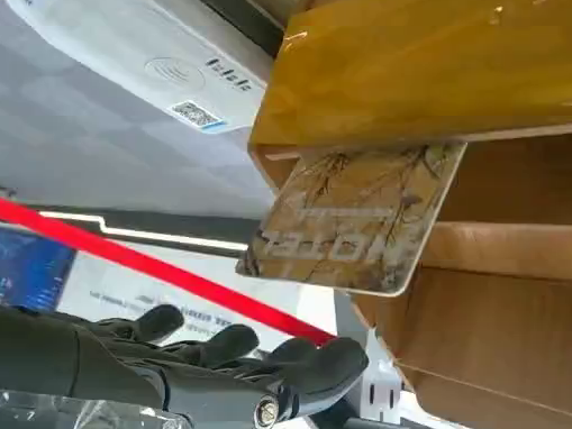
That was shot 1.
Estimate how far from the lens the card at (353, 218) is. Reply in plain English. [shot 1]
The camera is separated from the card at (353, 218) by 5.2in.

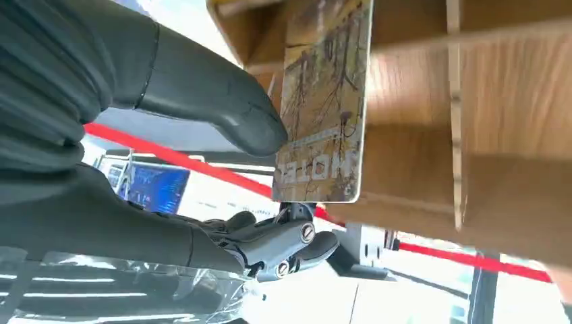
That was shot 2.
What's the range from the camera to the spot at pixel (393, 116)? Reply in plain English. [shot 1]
The z-distance from the camera to the spot at pixel (393, 116) is 5.6in.

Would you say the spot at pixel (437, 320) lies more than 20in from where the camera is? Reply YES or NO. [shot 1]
NO

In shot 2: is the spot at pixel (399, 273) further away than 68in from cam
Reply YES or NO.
YES

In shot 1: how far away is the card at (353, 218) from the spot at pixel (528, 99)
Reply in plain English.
A string stretched from the spot at pixel (528, 99) to the card at (353, 218) would measure 2.0in.

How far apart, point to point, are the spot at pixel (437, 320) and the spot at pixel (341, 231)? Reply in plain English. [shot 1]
As the crow flies, the spot at pixel (437, 320) to the spot at pixel (341, 231) is 5.4in.

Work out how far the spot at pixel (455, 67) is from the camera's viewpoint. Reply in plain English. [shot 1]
The spot at pixel (455, 67) is at a depth of 5.3in.

